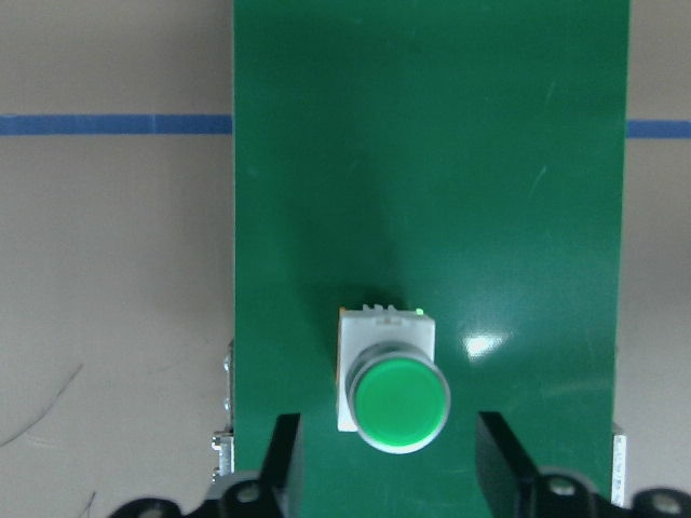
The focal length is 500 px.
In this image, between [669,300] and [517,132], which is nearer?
[517,132]

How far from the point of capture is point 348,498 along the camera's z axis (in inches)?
7.61

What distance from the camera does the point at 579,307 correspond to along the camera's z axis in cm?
19.4

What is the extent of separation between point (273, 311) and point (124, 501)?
0.157m

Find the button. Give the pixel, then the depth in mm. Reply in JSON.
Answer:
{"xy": [391, 386], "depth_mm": 153}

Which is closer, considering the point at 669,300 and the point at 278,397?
the point at 278,397

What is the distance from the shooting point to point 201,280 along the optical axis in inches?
10.07

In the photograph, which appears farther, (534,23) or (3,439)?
(3,439)

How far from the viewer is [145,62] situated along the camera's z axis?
9.76 inches

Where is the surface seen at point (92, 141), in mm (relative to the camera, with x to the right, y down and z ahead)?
(-129, -57, 248)

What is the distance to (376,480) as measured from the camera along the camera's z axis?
194mm

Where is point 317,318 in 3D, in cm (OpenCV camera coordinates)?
(-1.3, 2.4, 18.8)

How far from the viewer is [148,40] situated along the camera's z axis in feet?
0.811

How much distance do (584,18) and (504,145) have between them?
0.185 feet

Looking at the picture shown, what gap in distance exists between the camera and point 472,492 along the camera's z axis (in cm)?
19.6

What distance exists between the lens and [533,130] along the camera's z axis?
189 millimetres

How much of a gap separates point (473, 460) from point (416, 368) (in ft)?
0.224

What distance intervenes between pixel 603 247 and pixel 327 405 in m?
0.122
